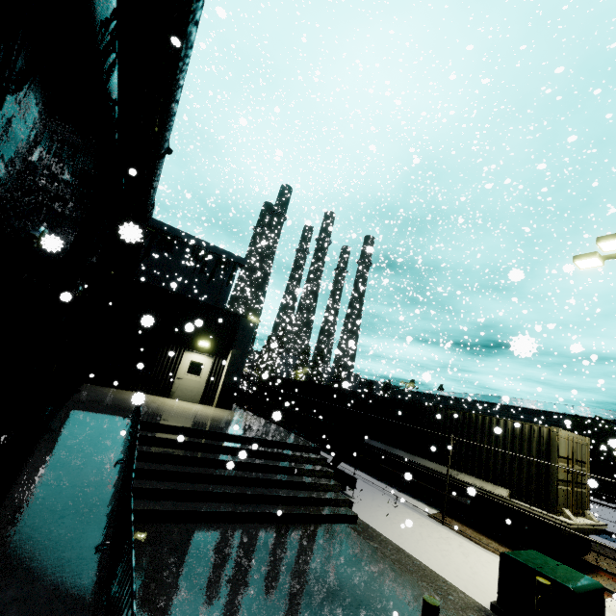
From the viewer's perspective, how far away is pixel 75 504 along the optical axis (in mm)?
5125

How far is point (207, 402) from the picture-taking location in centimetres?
1600

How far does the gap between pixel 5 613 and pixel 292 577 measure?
13.9 ft

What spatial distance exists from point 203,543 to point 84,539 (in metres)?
2.42

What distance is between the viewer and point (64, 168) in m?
7.14

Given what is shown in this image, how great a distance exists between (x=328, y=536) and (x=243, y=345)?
10791 millimetres

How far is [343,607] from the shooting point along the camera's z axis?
5.30 metres

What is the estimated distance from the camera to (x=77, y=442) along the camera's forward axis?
6.76m

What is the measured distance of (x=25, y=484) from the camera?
16.9 ft

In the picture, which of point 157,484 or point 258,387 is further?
point 258,387

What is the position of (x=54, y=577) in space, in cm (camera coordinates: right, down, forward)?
(-322, 343, 391)

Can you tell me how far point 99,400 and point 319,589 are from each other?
862cm

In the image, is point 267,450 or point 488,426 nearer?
point 267,450

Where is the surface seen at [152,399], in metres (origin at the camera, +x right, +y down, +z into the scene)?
(-6.70, 3.96, 13.28)

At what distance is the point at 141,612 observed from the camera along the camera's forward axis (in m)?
4.19

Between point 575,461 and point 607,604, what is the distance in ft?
13.1

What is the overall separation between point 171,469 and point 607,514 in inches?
1358

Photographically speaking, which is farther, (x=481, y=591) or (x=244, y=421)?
(x=244, y=421)

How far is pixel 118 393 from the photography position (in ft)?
42.1

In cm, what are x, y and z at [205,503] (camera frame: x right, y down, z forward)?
(-248, 474, 746)

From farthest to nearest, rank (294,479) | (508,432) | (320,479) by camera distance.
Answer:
(508,432), (320,479), (294,479)

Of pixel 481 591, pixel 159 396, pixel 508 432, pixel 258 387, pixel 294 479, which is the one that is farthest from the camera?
pixel 258 387

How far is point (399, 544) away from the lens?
8750 mm
